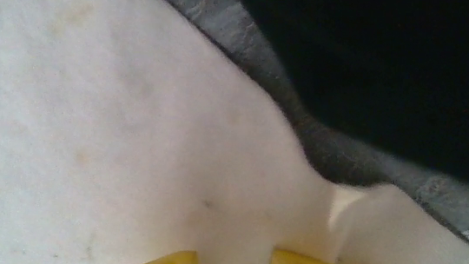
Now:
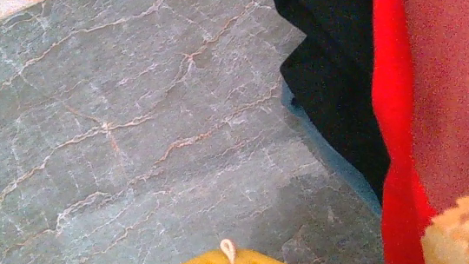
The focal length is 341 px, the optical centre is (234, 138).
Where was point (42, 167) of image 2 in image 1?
out of view
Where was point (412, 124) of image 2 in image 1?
moved
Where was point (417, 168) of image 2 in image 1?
moved
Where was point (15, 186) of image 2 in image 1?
out of view
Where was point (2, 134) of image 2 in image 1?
out of view
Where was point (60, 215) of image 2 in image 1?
out of view
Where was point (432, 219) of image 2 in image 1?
moved
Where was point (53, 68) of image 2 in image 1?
out of view
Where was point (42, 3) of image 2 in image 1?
out of view
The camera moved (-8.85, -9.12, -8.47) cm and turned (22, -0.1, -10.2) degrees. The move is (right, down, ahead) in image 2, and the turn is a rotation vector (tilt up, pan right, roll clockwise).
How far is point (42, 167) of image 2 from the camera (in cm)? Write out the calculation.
In image 1: out of view, so can't triangulate
Estimated depth ≈ 22.0 cm
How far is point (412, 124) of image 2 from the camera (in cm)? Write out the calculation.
In image 1: it moved, so can't triangulate
Estimated depth ≈ 8.2 cm
